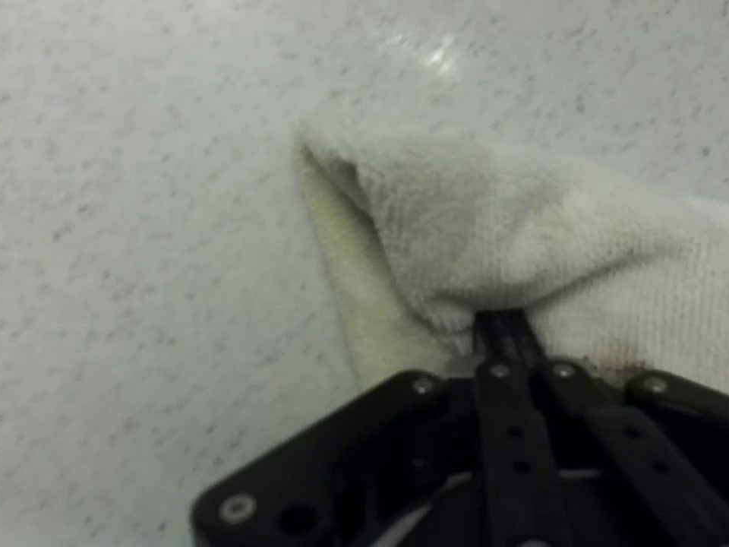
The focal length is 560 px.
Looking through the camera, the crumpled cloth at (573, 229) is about 141 millimeters away.
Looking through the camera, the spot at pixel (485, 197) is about 143 millimeters away.
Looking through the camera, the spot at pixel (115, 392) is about 159 millimeters away.
